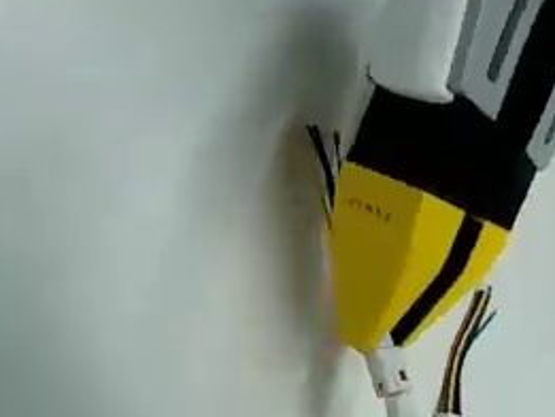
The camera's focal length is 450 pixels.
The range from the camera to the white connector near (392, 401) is 11.5 cm.
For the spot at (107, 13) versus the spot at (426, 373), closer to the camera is the spot at (107, 13).
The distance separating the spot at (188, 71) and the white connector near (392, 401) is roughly 12.6 cm.
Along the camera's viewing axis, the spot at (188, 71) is 15.3 cm out.
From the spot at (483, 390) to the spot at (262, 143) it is 15.0 cm.
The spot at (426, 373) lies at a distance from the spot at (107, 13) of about 18.6 cm.
